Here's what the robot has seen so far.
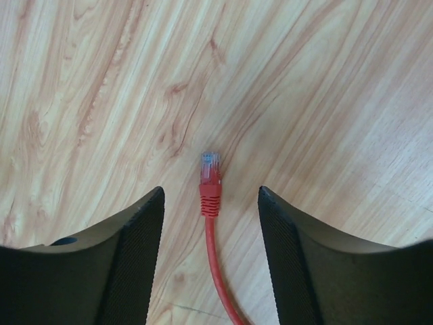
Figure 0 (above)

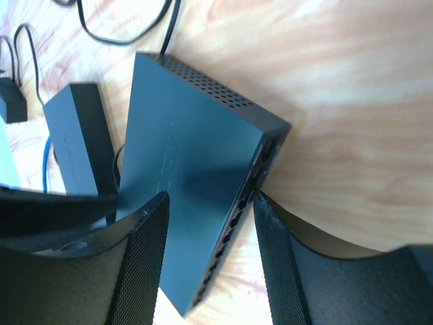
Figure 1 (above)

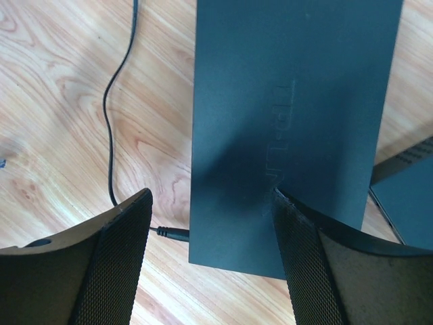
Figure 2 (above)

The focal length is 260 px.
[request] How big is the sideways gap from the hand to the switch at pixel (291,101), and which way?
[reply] 4 centimetres to the right
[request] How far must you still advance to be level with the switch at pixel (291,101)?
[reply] 3 centimetres
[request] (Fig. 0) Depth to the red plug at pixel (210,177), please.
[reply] 17 centimetres
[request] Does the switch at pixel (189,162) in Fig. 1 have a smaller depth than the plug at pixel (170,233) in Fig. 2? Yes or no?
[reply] yes
